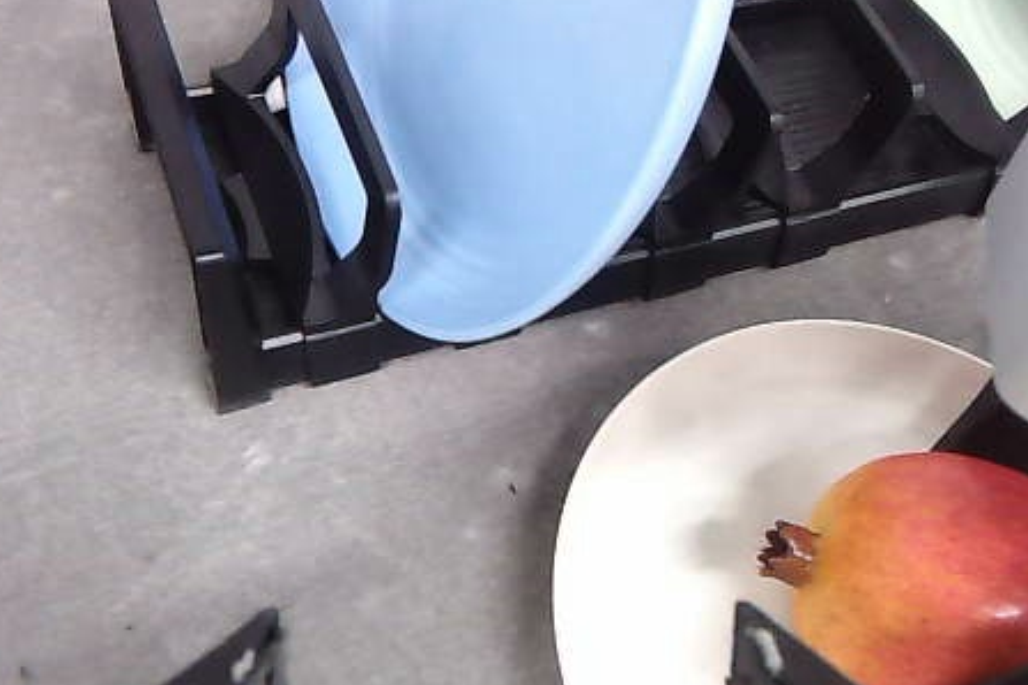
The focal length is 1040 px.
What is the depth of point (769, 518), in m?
0.339
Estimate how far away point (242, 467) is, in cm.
32.0
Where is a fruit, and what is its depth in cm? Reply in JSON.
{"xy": [937, 564], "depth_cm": 23.4}
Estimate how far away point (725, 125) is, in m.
0.362
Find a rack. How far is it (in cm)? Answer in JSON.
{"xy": [861, 67], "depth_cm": 35.3}
